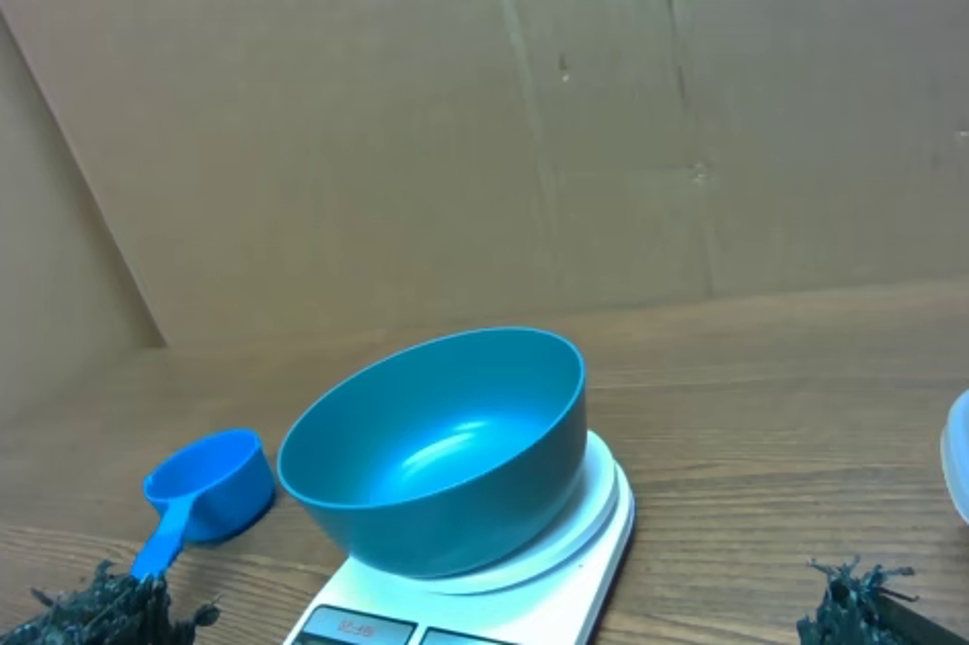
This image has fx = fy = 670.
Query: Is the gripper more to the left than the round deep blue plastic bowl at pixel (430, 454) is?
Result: No.
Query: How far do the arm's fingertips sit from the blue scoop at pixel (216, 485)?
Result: 16.5 in.
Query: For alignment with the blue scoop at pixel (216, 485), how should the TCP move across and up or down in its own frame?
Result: Left 7.7 in and down 7.7 in.
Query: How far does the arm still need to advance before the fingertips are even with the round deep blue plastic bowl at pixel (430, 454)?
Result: 11.3 in.
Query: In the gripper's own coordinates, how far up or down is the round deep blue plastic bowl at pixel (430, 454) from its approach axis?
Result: Down 6.1 in.
